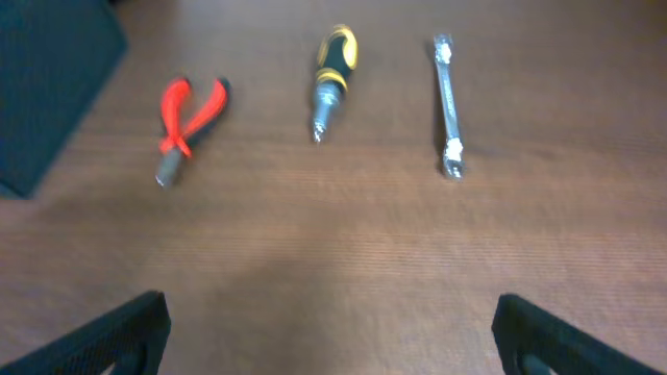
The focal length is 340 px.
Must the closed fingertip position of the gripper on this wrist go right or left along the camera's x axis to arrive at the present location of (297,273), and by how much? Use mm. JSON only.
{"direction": "left", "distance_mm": 20}

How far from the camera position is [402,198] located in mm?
238

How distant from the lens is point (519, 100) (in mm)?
298

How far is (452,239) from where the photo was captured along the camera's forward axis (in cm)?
22.0

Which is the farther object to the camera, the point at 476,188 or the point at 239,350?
the point at 476,188

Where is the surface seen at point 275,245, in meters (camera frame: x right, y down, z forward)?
(-0.035, 0.038, 0.216)

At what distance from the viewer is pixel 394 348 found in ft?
0.599

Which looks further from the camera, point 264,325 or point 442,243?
point 442,243

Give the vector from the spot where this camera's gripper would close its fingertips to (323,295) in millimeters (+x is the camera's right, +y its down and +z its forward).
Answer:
(-4, 29, 104)

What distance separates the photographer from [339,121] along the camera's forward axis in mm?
279

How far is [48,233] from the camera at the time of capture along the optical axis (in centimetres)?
21.9

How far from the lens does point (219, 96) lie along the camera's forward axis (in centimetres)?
27.7

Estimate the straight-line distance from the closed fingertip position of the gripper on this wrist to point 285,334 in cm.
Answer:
10.5

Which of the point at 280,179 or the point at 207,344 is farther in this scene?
the point at 280,179

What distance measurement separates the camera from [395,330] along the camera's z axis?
18.8 cm

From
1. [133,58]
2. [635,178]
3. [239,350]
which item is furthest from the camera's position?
[133,58]

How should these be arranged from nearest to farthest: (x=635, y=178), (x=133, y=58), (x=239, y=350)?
(x=239, y=350) → (x=635, y=178) → (x=133, y=58)

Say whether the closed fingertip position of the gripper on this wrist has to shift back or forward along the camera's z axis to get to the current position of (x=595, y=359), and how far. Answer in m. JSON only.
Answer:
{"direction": "back", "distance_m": 0.034}

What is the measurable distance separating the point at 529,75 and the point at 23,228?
425 mm

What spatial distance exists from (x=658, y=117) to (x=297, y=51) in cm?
32.6

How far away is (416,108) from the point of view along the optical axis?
290 millimetres

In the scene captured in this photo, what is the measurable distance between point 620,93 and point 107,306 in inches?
17.21

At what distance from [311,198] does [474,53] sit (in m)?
0.235

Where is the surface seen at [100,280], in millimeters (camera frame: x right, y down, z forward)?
(-138, 57, 202)

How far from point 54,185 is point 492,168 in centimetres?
32.0

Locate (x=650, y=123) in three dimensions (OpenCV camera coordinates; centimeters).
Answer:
(27.2, -5.3, 28.4)

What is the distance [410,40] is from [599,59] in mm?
189
